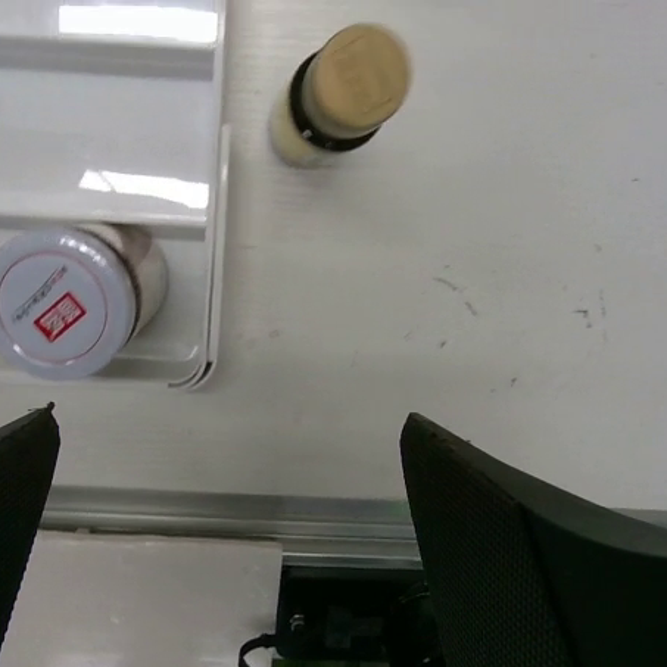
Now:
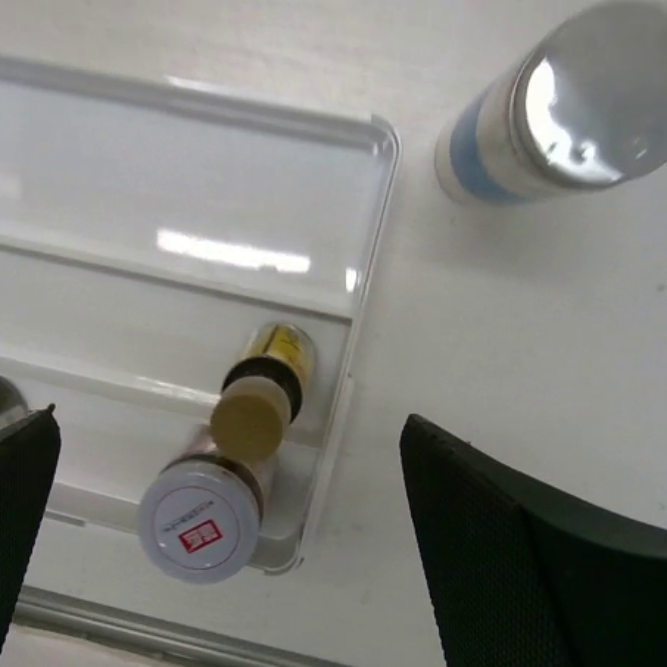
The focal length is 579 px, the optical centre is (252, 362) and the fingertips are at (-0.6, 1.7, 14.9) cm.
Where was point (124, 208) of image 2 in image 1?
out of view
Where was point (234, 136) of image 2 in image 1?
out of view
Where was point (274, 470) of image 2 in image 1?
[163, 272]
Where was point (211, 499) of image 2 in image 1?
[63, 265]
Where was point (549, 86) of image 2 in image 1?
out of view
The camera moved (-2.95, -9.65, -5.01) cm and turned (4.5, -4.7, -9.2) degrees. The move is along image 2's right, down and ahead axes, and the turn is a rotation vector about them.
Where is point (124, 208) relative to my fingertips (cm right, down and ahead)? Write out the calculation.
Match in image 1: out of view, so can't triangulate
Depth by eye ≈ 35.7 cm
Right of the camera = (x − centre x) × depth / focal length = (124 − 252) × 35.7 / 579 = -7.9 cm
Down from the camera = (y − centre y) × depth / focal length = (208 − 362) × 35.7 / 579 = -9.5 cm
From the fingertips = (right, down, depth) − fingertips = (-7.9, -9.5, 35.7) − (-0.6, 1.7, 14.9) = (-7.3, -11.2, 20.8) cm
Is that point where the fingertips would close? no
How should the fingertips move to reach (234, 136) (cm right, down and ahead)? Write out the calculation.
Match in image 1: out of view, so can't triangulate
Depth by eye ≈ 34.0 cm
Right of the camera = (x − centre x) × depth / focal length = (234 − 252) × 34.0 / 579 = -1.1 cm
Down from the camera = (y − centre y) × depth / focal length = (136 − 362) × 34.0 / 579 = -13.3 cm
From the fingertips = (right, down, depth) − fingertips = (-1.1, -13.3, 34.0) − (-0.6, 1.7, 14.9) = (-0.5, -15.0, 19.1) cm
Is that point where the fingertips would close? no
